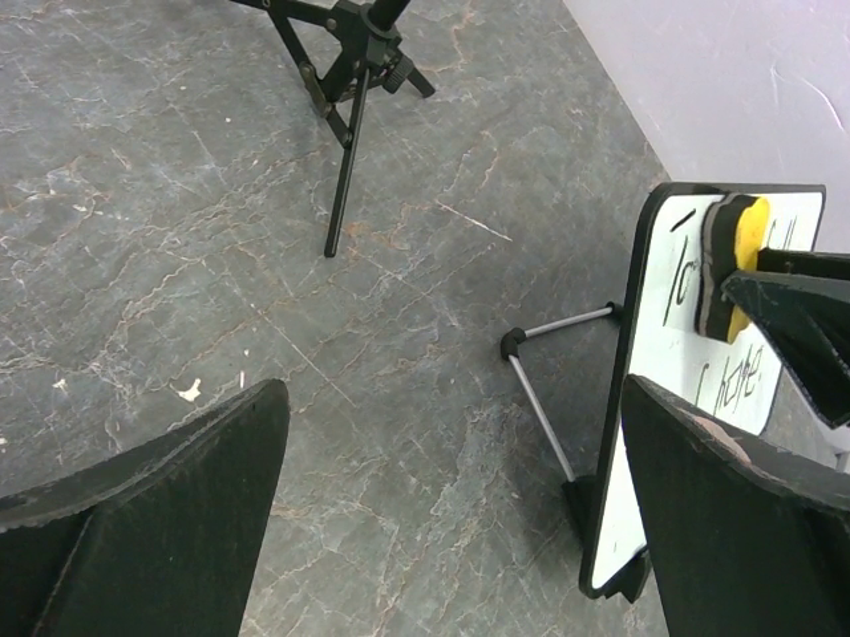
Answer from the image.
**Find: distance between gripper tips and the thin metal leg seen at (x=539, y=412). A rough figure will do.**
23 cm

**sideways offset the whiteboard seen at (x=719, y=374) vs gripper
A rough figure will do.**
15 cm to the right

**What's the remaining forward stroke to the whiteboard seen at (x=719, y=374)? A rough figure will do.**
11 cm

